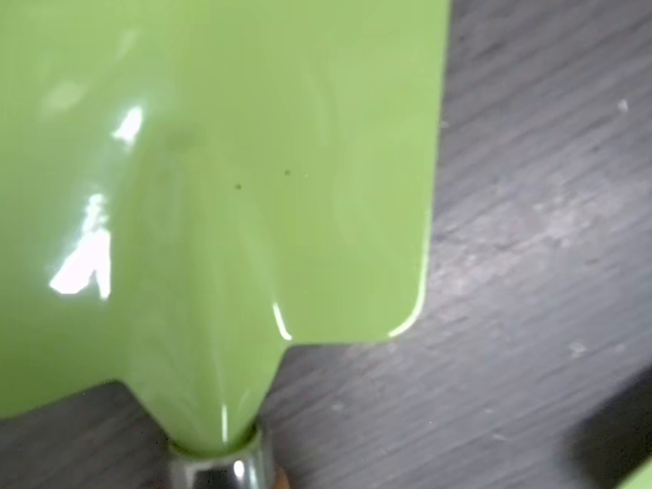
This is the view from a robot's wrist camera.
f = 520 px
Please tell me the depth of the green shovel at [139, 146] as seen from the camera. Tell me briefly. The green shovel at [139, 146] sits about 2.5 in away.
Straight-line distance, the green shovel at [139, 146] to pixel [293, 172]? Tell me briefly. Just about 0.8 in.
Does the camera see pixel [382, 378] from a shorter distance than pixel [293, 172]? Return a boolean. false
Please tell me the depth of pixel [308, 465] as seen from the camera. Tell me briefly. Somewhere near 3.7 in.
